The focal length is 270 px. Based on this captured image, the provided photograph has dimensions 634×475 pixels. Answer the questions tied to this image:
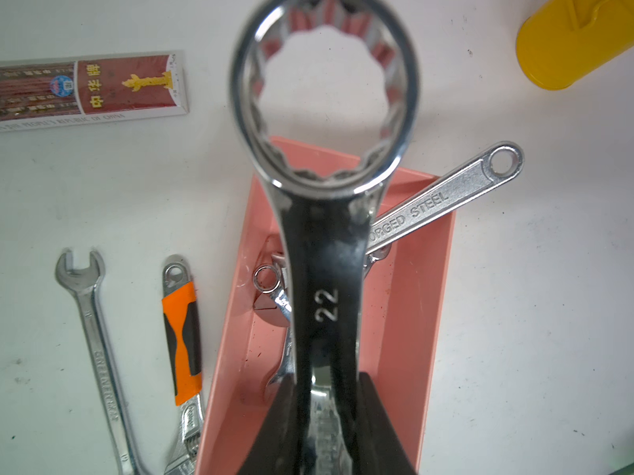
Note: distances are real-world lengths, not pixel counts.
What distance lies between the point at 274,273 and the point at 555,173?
344 mm

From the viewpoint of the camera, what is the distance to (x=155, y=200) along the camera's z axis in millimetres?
266

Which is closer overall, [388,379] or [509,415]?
[388,379]

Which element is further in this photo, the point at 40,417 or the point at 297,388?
the point at 40,417

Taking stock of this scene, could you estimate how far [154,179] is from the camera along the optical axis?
267 millimetres

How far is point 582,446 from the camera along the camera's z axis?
293 mm

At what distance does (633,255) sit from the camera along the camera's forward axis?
0.307 metres

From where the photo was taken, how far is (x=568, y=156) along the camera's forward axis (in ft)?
1.001

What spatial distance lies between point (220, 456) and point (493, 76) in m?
0.448

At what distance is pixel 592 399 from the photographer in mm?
296

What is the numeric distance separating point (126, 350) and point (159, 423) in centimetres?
7.2

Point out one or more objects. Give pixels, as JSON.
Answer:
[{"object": "combination wrench", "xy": [325, 230]}]

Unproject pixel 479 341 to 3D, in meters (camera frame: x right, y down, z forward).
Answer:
(0.181, 0.109, 0.288)

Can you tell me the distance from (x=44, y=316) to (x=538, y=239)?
1.678ft

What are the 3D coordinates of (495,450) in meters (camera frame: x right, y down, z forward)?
(0.196, 0.220, 0.285)

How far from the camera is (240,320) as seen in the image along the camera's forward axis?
0.224 metres

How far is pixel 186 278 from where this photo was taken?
257 mm
